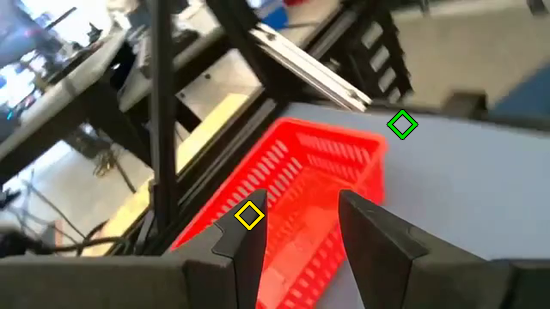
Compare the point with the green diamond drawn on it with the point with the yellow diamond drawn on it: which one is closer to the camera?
point with the yellow diamond drawn on it
